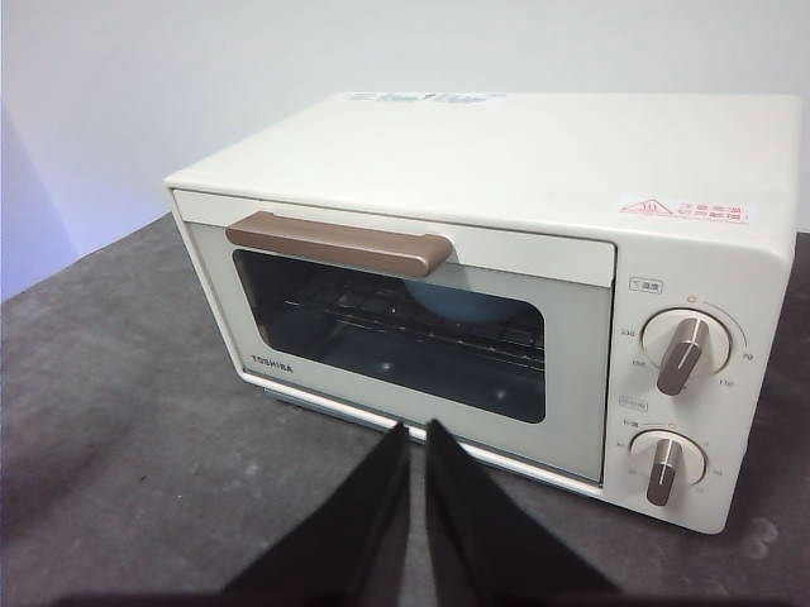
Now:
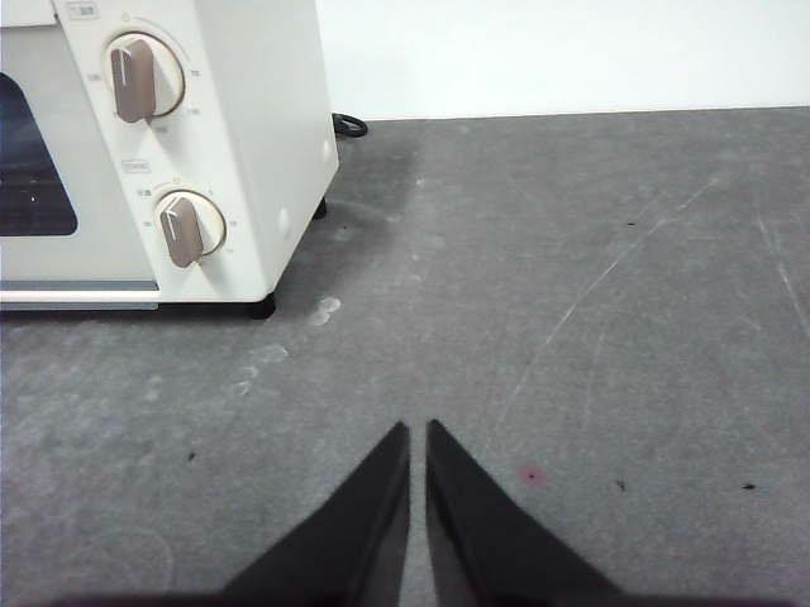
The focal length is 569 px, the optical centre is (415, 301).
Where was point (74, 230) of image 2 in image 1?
[537, 422]
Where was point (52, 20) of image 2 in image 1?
[607, 284]
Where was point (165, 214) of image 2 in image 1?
[661, 464]
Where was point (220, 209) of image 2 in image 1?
[709, 458]
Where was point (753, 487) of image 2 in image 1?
out of view
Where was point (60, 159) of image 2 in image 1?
[551, 373]
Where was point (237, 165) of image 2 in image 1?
[749, 430]
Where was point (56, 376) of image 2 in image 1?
hidden
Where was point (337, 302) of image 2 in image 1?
[773, 529]
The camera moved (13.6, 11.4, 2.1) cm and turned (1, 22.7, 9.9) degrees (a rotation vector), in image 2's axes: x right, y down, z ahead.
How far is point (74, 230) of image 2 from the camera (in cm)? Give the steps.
Same point in image 1: (537, 422)
Lens distortion: small
Corrected for the turn = (537, 422) rotated by (-1, -22.7, -9.9) degrees = (330, 428)
Parallax in x = 330 - 74 = 256 px
Pixels from centre = 330 - 415 = -85 px
Depth = (focal length * move right - pixels from centre * move ahead) / parallax = (569 * 13.6 - (-85) * 2.1) / 256 = (7738.4 - (-178.5)) / 256 = 7916.9 / 256 = 30.9 cm
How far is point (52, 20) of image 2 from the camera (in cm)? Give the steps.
Same point in image 1: (607, 284)
Lens distortion: small
Corrected for the turn = (607, 284) rotated by (-1, -22.7, -9.9) degrees = (371, 283)
Parallax in x = 371 - 52 = 319 px
Pixels from centre = 371 - 415 = -44 px
Depth = (focal length * move right - pixels from centre * move ahead) / parallax = (569 * 13.6 - (-44) * 2.1) / 319 = (7738.4 - (-92.4)) / 319 = 7830.8 / 319 = 24.5 cm
